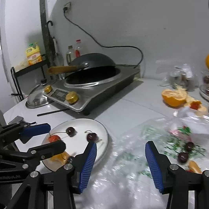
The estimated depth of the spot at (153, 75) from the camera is 646 millimetres.
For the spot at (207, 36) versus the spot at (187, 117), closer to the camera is the spot at (187, 117).
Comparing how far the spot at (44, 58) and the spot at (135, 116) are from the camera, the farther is the spot at (44, 58).
